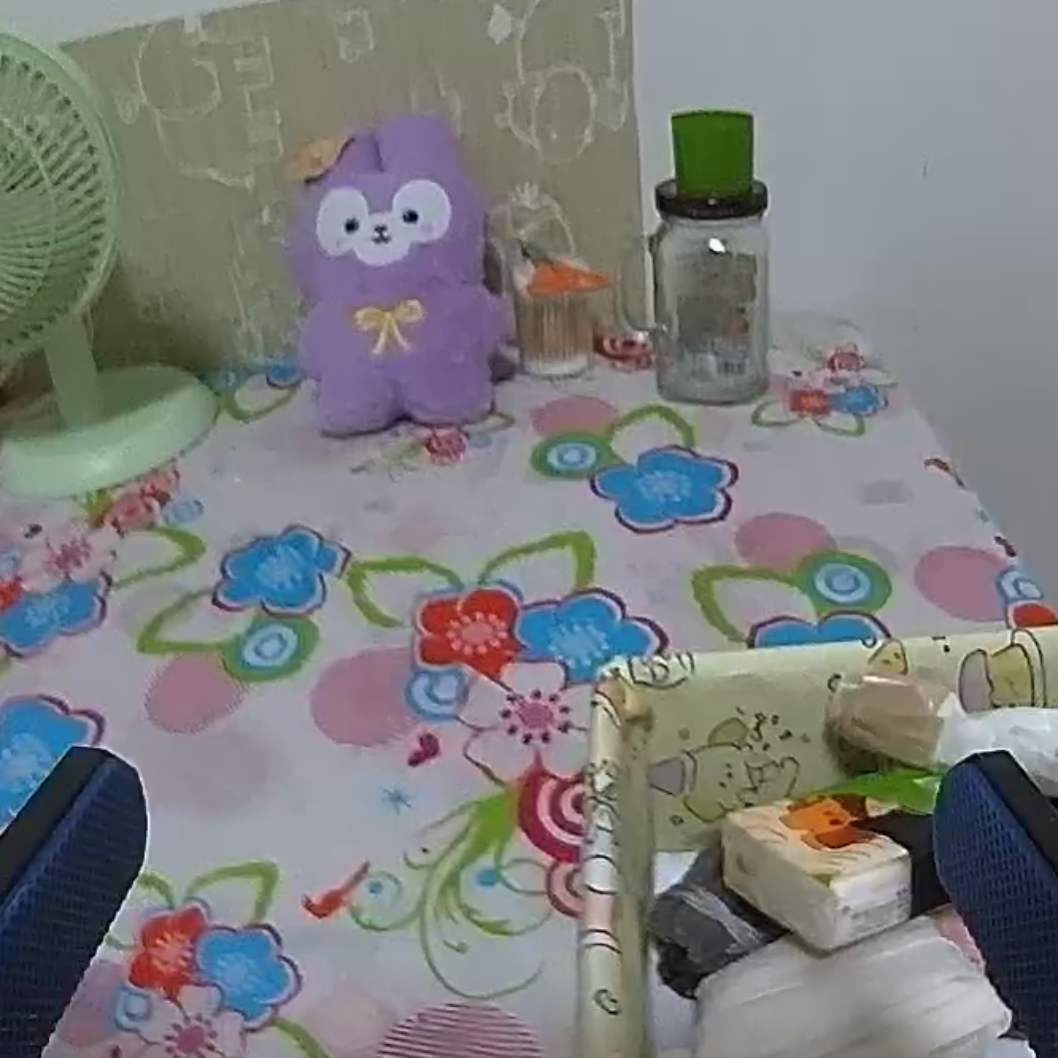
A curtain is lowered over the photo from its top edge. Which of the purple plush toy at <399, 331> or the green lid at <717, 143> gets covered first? the green lid
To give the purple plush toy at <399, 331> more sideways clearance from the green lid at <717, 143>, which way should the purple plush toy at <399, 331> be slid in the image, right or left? left
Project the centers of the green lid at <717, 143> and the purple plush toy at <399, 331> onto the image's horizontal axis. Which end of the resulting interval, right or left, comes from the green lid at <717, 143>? right
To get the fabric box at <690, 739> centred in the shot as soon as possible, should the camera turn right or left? right
